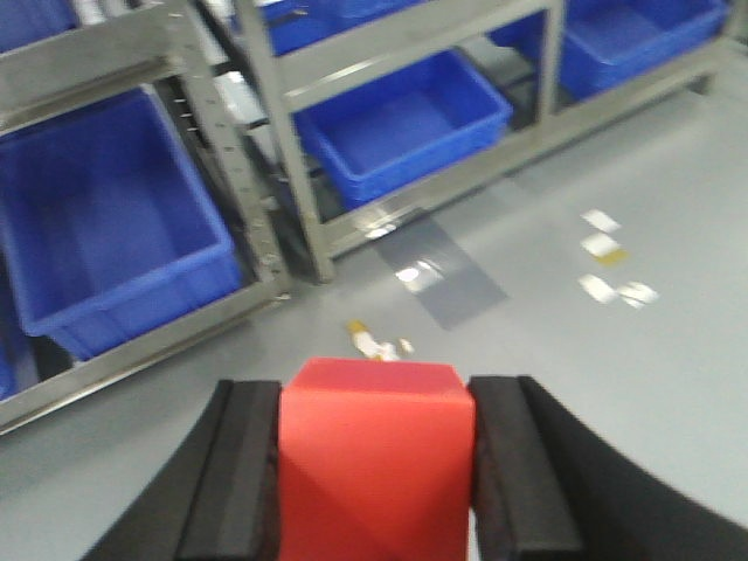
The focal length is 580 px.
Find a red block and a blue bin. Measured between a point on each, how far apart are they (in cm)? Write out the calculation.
Red block: at (378, 435), depth ≈ 10.6 cm
Blue bin: at (395, 129), depth ≈ 150.6 cm
Difference across the image ≈ 38.1 cm
Depth difference = 150.6 - 10.6 = 140.0 cm
Distance = √(difference across the image² + depth difference²) = √(38.1² + 140.0²) = 145.1 cm
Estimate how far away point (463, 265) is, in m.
1.390
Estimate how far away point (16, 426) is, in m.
1.130
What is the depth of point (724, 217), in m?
1.359
